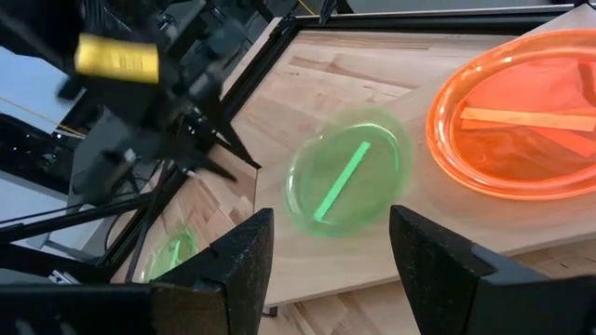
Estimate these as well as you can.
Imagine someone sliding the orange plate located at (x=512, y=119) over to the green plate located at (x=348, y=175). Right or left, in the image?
left

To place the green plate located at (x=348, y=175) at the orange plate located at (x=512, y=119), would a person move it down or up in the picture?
up

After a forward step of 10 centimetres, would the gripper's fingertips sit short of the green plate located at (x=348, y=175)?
yes

